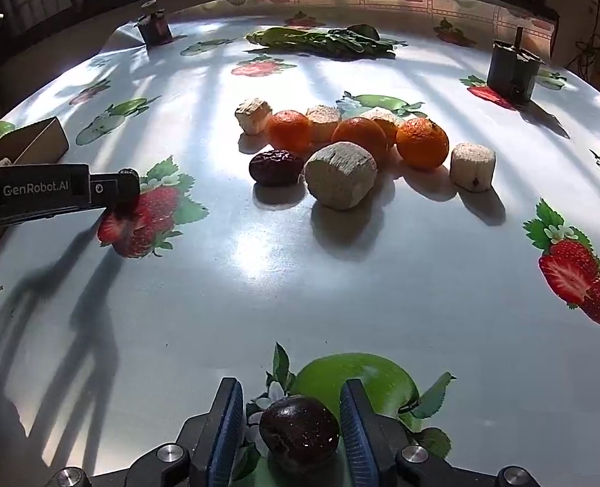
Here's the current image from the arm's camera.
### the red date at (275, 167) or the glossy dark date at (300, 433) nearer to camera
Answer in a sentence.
The nearer one is the glossy dark date.

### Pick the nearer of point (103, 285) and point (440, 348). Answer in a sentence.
I'd say point (440, 348).

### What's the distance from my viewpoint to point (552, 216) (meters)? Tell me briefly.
0.184 m from the camera.

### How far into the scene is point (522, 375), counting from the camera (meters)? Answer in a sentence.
The camera is 0.118 m from point (522, 375).

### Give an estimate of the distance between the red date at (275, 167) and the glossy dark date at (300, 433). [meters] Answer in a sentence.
It comes to 0.143 m.

